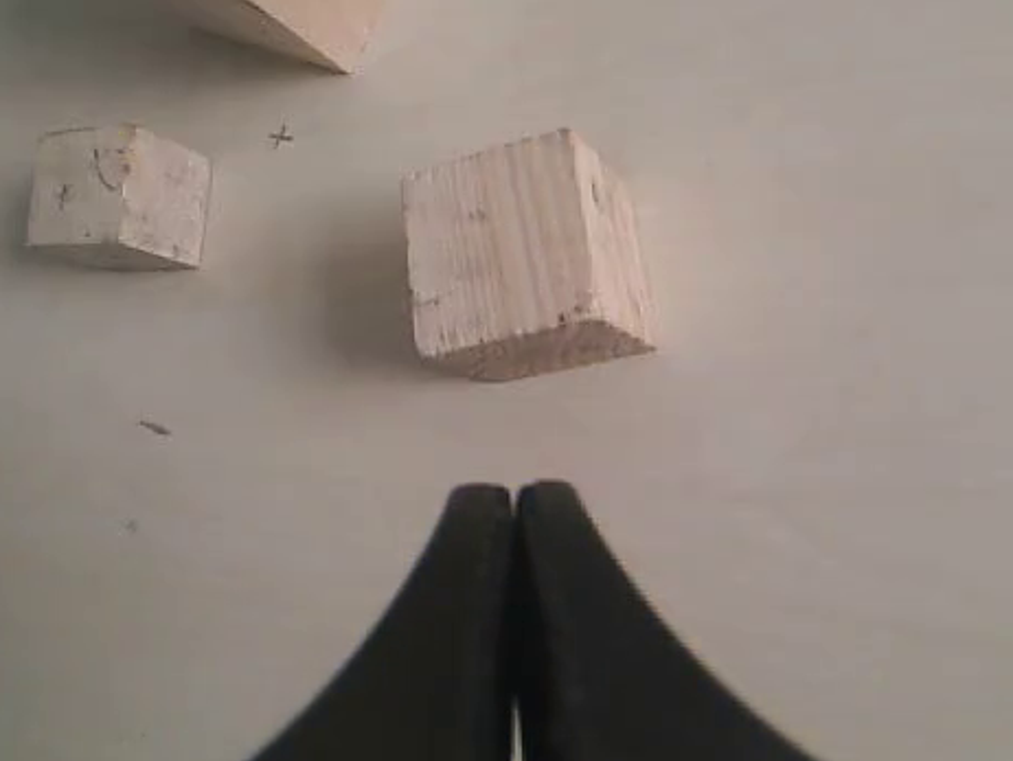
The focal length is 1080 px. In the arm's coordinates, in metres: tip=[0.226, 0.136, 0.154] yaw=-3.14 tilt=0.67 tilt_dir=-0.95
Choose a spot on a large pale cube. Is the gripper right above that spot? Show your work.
Large pale cube: at (527, 273)
Going straight down, the gripper lands at: (778, 512)
Error right in the image ≈ -0.052 m
Error up in the image ≈ 0.058 m
Image right, in the arm's axes = (cos(yaw), sin(yaw)) = (cos(-3.14), sin(-3.14)) = (-1.000, -0.002)
Image up, in the arm's axes = (-sin(yaw), cos(yaw)) = (0.002, -1.000)
Move = error right · image right + error up · image up = -0.052 · (-1.000, -0.002) + 0.058 · (0.002, -1.000) = (0.052, -0.058) m
Goal = tip + move = (0.226, 0.136) + (0.052, -0.058) = (0.278, 0.078) m
Distance to move = √(0.052² + (-0.058)²) = 0.078 m
Lined up (within 0.02 m)? 0.078 ≥ 0.02, so no
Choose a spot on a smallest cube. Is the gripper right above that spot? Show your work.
Smallest cube: at (121, 196)
Going straight down, the gripper lands at: (778, 512)
Error right in the image ≈ -0.197 m
Error up in the image ≈ 0.092 m
Image right, in the arm's axes = (cos(yaw), sin(yaw)) = (cos(-3.14), sin(-3.14)) = (-1.000, -0.002)
Image up, in the arm's axes = (-sin(yaw), cos(yaw)) = (0.002, -1.000)
Move = error right · image right + error up · image up = -0.197 · (-1.000, -0.002) + 0.092 · (0.002, -1.000) = (0.197, -0.092) m
Goal = tip + move = (0.226, 0.136) + (0.197, -0.092) = (0.423, 0.044) m
Distance to move = √(0.197² + (-0.092)²) = 0.217 m
Lined up (within 0.02 m)? 0.217 ≥ 0.02, so no
